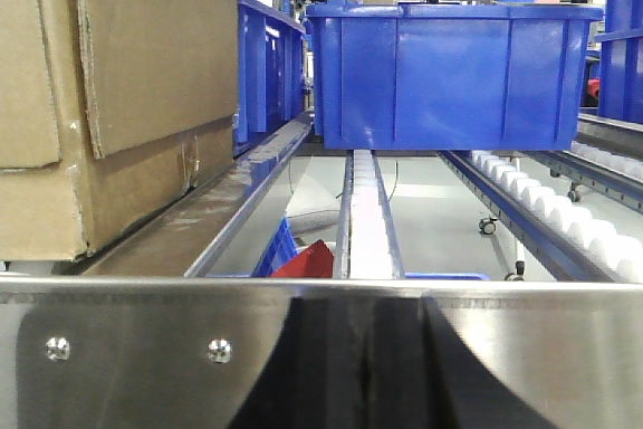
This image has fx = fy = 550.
- Find a steel rail. Give the pixel, then the depth in cm. Not visible? Then just say "missing".
- (134, 348), 20.8 centimetres
- Tell me how far into the scene the white rollers at (558, 215) sits, measured from the camera. I need it in cm. Not visible? Then just say "missing".
- Roughly 42.3 centimetres.
